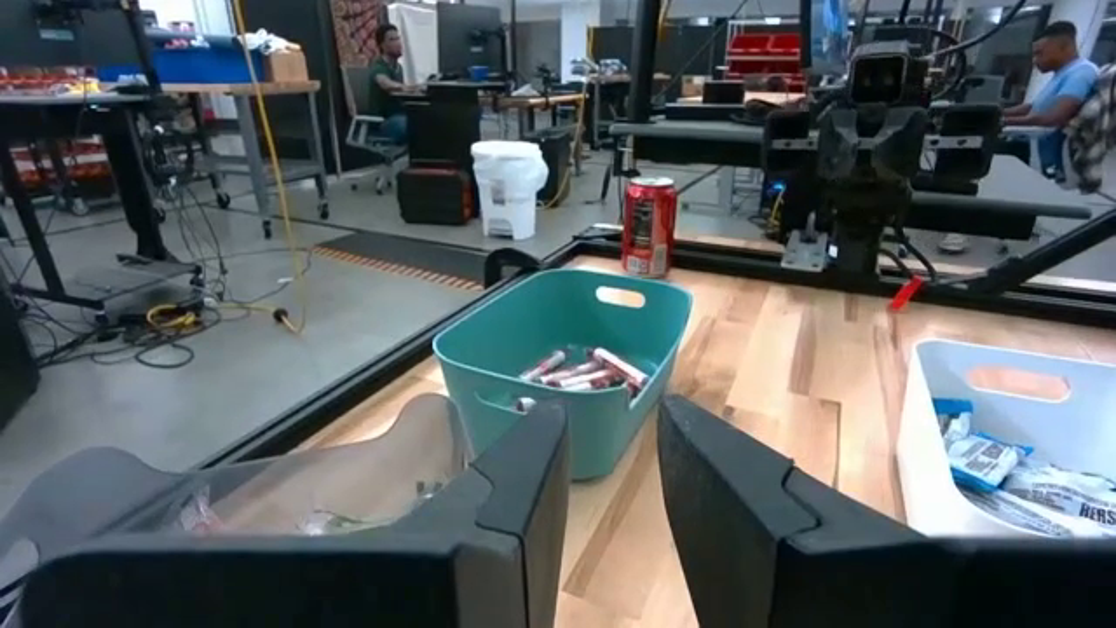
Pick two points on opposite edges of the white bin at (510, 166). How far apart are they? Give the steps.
Physical size ~ 45.3 cm
Opposite edges: (479, 194), (543, 184)
Size in pixels = sqrt((543 - 479)**2 + (194 - 184)**2) = 65 px
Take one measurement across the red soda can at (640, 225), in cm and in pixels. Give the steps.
Physical size ~ 6.6 cm
Opposite edges: (622, 224), (674, 229)
Size in pixels = sqrt((674 - 622)**2 + (229 - 224)**2) = 52 px
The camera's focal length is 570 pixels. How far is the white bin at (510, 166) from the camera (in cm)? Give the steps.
Depth = focal length * physical size / size in pixels = 570 * 45.3 / 65 = 397.2 cm
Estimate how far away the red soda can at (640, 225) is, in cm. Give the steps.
Depth = focal length * physical size / size in pixels = 570 * 6.6 / 52 = 72.3 cm
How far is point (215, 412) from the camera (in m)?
2.025
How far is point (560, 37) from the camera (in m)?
5.144
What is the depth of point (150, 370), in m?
2.313
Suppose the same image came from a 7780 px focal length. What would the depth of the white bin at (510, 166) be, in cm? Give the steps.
Depth = focal length * physical size / size in pixels = 7780 * 45.3 / 65 = 5422.1 cm
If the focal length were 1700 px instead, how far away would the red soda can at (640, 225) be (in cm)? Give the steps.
Depth = focal length * physical size / size in pixels = 1700 * 6.6 / 52 = 215.8 cm
